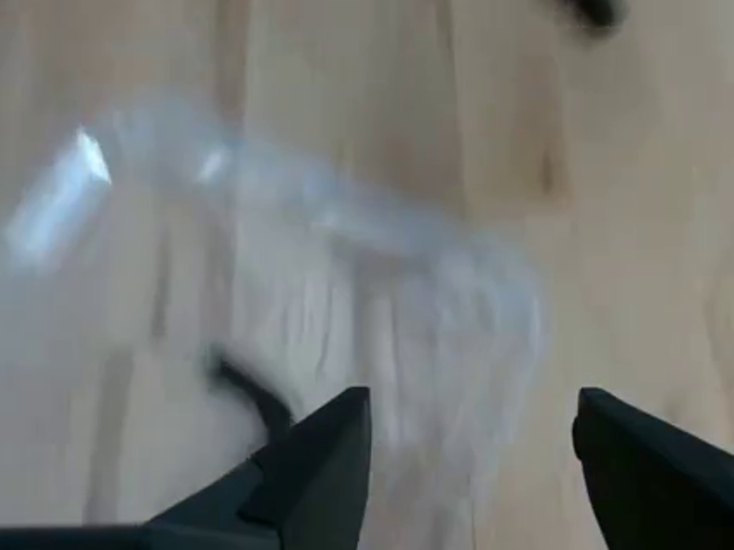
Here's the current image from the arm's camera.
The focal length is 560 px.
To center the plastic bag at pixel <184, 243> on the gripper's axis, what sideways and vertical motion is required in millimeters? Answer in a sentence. The offset is 100 mm to the left and 7 mm up.
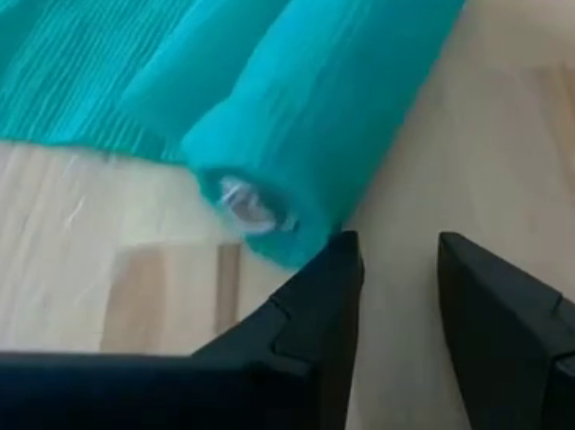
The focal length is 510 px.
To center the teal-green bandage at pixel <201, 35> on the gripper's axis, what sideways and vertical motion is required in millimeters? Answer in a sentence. The offset is 42 mm to the left and 45 mm up.
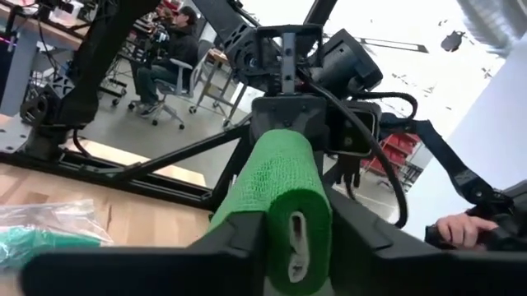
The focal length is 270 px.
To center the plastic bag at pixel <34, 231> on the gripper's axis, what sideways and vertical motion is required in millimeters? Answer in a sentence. The offset is 297 mm to the left and 151 mm down.
